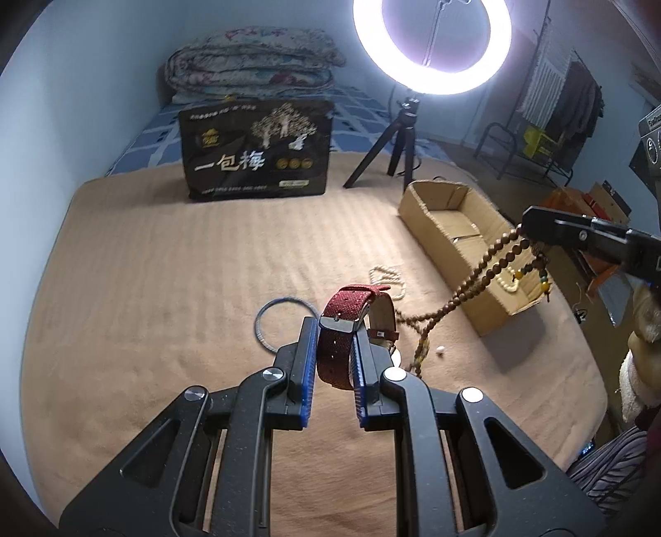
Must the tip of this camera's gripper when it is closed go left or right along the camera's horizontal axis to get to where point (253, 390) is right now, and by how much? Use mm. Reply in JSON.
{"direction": "left", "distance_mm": 24}

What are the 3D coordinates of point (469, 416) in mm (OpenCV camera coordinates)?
(40, 45, 55)

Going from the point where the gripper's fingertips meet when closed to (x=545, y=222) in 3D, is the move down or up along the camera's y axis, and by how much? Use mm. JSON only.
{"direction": "up", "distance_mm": 55}

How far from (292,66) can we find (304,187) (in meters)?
0.780

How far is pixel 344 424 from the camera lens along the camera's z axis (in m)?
0.202

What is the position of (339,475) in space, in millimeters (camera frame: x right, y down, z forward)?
(7, 193, 168)

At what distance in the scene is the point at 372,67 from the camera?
127.8 cm

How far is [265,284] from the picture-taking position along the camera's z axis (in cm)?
29.2

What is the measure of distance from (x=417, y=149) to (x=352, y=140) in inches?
8.30

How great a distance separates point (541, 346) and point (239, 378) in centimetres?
43.3

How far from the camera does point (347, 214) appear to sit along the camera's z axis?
1.324 feet

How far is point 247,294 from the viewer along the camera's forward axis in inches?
10.97

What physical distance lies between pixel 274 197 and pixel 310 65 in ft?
2.634

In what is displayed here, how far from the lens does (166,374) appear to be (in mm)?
197

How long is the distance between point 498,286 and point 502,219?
0.127m

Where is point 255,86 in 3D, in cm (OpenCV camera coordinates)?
(-30.5, -70.7, 82.5)

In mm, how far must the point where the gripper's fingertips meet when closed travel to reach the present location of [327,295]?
166

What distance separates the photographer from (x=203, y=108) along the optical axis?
27.7 centimetres

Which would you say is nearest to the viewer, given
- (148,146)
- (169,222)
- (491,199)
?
(169,222)

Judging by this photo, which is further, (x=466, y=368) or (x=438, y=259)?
(x=438, y=259)

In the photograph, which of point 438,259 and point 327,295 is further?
point 438,259

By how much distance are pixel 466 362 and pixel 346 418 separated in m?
0.160

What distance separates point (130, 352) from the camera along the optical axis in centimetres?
19.8

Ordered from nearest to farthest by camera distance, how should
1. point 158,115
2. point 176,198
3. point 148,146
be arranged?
point 176,198 → point 148,146 → point 158,115

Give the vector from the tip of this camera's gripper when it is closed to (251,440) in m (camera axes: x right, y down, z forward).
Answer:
(-0.020, 0.010, -0.081)

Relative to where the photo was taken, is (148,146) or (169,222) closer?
(169,222)

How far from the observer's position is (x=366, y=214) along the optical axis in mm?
412
